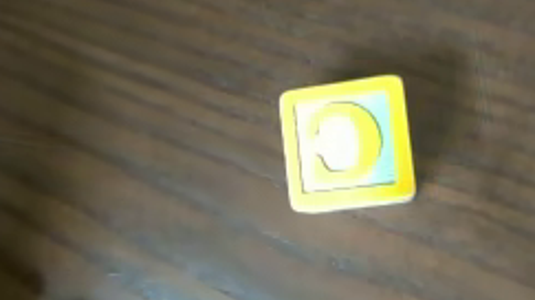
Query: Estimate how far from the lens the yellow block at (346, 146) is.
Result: 6.8 inches.
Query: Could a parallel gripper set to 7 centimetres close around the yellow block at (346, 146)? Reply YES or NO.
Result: YES.
